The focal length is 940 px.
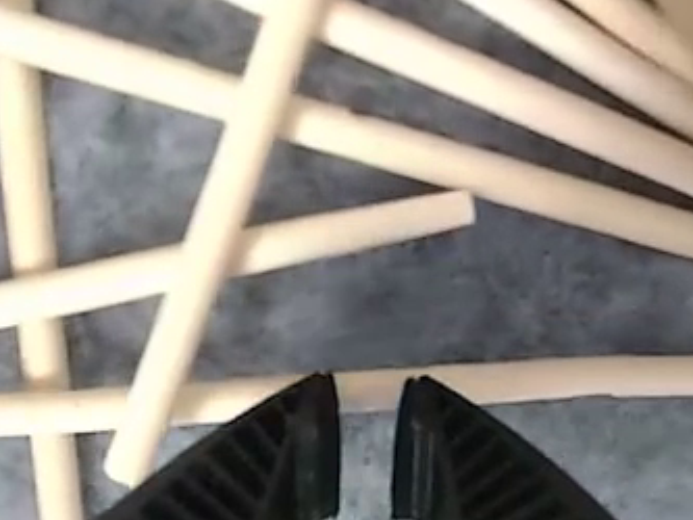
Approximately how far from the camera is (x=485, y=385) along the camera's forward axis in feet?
0.419

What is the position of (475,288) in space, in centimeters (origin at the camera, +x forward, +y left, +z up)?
(12.7, -1.8, -0.4)

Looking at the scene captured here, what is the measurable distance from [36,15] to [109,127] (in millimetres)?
16

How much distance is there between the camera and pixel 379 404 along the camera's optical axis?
0.131 meters

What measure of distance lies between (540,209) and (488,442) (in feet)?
0.103

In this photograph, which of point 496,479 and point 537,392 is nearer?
point 496,479

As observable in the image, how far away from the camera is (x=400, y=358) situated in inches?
5.12

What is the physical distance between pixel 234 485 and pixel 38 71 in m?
0.058

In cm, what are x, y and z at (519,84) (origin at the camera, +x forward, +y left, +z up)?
(11.5, -2.1, 2.2)

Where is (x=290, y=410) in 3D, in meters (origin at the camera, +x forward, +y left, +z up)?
(0.115, 0.007, -0.018)

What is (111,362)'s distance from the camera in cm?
13.1

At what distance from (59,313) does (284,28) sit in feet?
0.157

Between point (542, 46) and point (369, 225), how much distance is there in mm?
31

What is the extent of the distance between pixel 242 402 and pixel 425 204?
0.124 feet

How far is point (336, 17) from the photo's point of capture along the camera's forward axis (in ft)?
0.370

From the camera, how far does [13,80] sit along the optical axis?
0.392ft

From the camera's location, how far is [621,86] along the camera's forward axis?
0.115 metres

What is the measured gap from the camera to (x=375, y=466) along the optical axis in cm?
13.4

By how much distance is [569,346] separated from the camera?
12.9 cm
